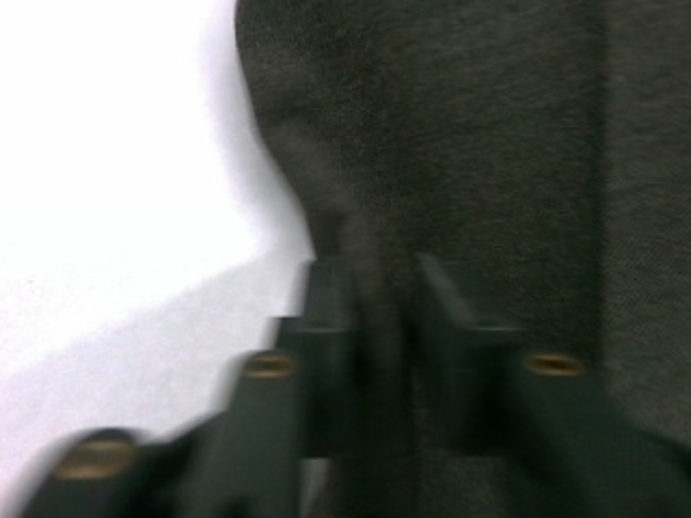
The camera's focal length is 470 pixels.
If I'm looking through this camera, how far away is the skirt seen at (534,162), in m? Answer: 0.123
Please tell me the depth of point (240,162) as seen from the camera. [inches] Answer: 5.5
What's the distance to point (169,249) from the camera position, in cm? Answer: 12.7
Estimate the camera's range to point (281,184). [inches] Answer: 5.2
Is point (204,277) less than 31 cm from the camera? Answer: Yes
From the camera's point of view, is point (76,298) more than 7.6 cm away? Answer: Yes
